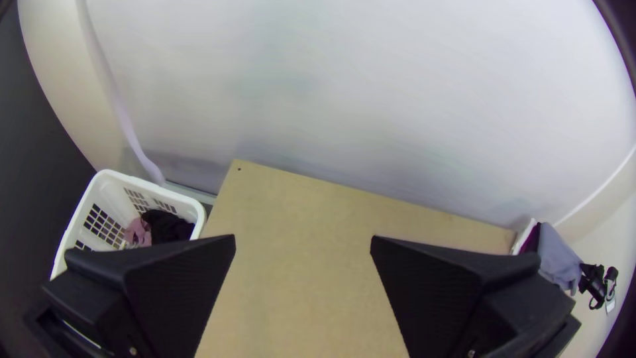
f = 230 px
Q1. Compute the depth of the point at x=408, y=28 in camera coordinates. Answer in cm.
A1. In camera coordinates, the point at x=408, y=28 has a depth of 27.8 centimeters.

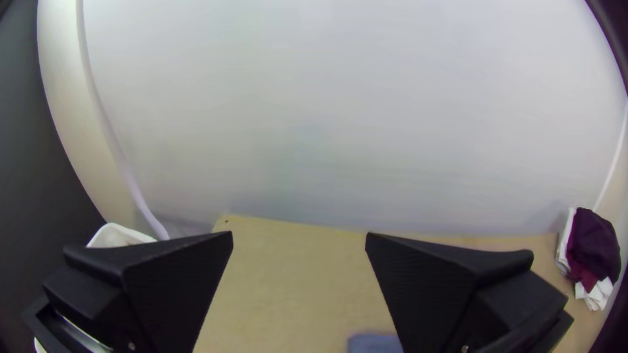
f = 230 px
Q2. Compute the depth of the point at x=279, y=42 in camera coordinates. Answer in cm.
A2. In camera coordinates, the point at x=279, y=42 has a depth of 33.2 centimeters.

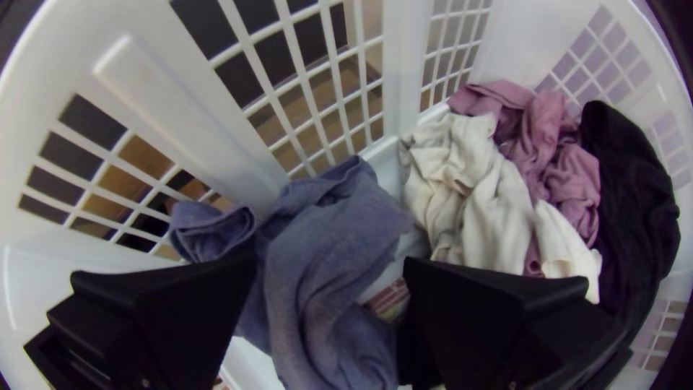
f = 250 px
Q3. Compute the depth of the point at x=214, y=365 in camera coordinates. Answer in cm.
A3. In camera coordinates, the point at x=214, y=365 has a depth of 6.5 centimeters.

